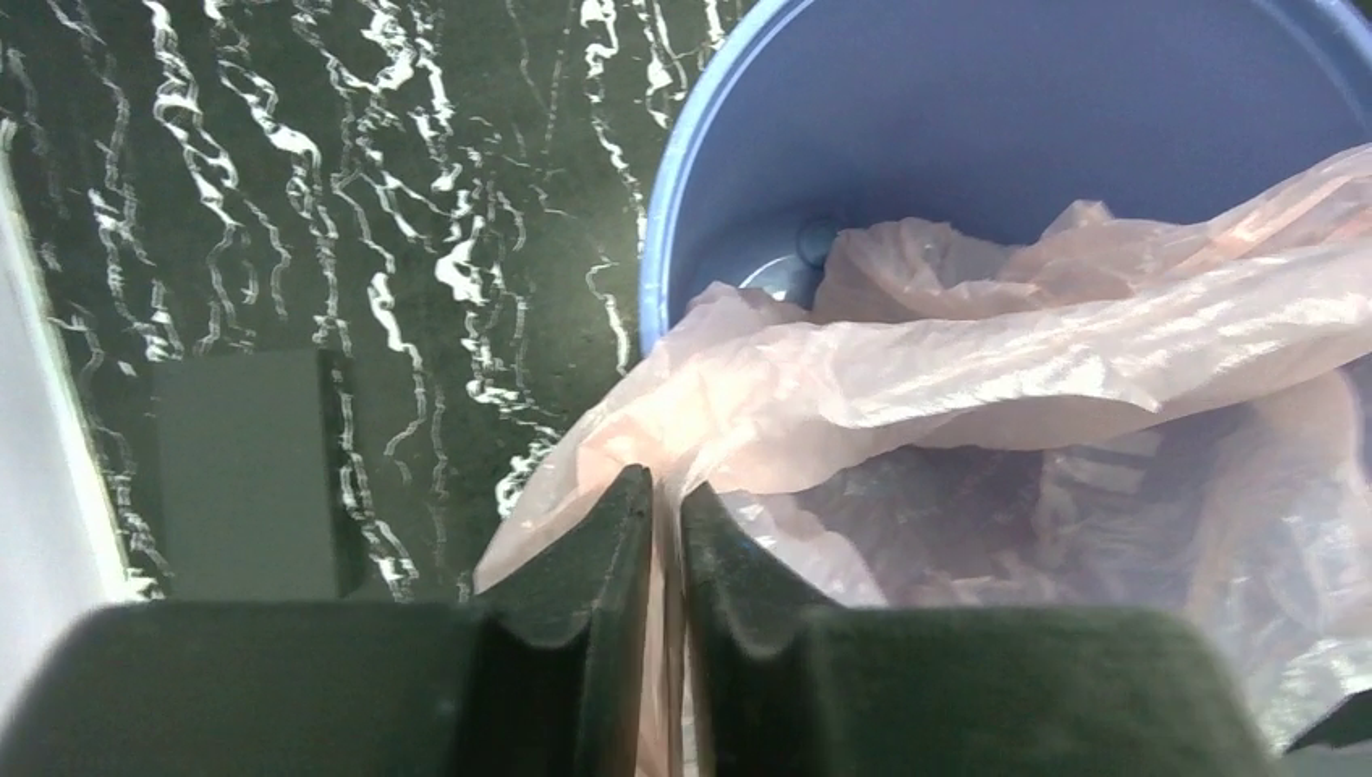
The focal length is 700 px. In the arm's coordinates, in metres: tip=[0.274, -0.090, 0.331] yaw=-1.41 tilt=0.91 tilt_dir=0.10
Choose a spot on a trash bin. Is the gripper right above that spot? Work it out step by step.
Trash bin: pixel (969, 114)
Spot straight below the gripper: (662, 478)
Offset right in the image ≈ 0.142 m
Offset up in the image ≈ 0.143 m
Image right, in the arm's axes = (cos(yaw), sin(yaw)) = (cos(-1.41), sin(-1.41)) = (0.160, -0.987)
Image up, in the arm's axes = (-sin(yaw), cos(yaw)) = (0.987, 0.160)
Move = offset right · image right + offset up · image up = 0.142 · (0.160, -0.987) + 0.143 · (0.987, 0.160) = (0.164, -0.117) m
Goal = tip + move = (0.274, -0.090) + (0.164, -0.117) = (0.438, -0.207) m
Distance to move = √(0.164² + (-0.117)²) = 0.201 m
Lined up (within 0.02 m)? 0.201 ≥ 0.02, so no
